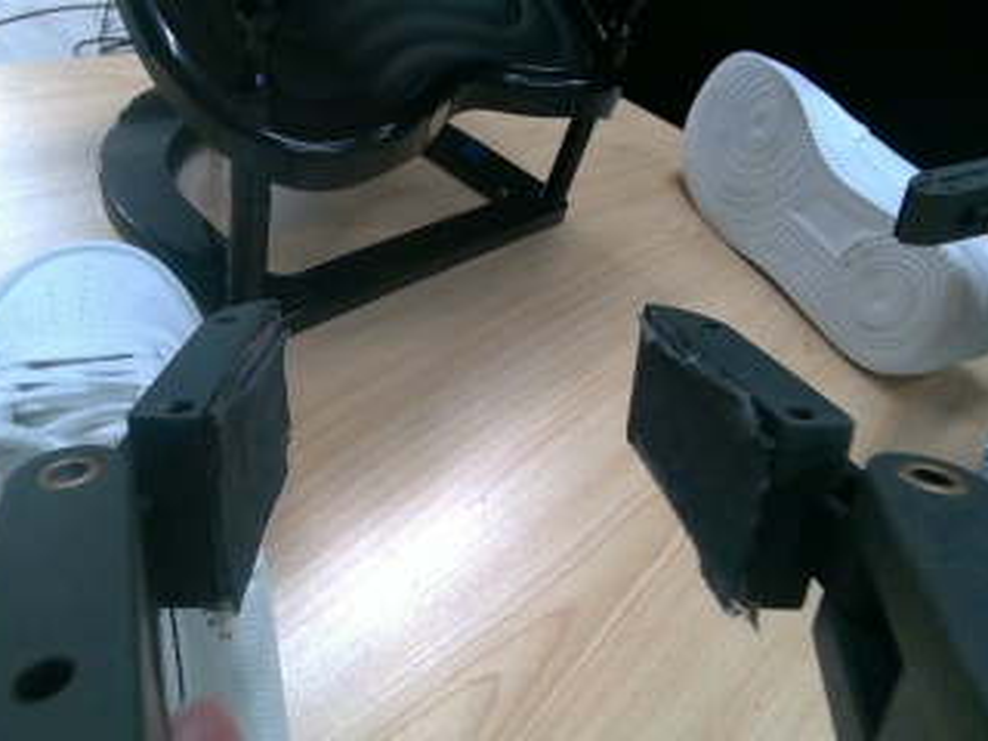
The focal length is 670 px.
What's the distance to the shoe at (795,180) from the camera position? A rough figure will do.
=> 44 centimeters
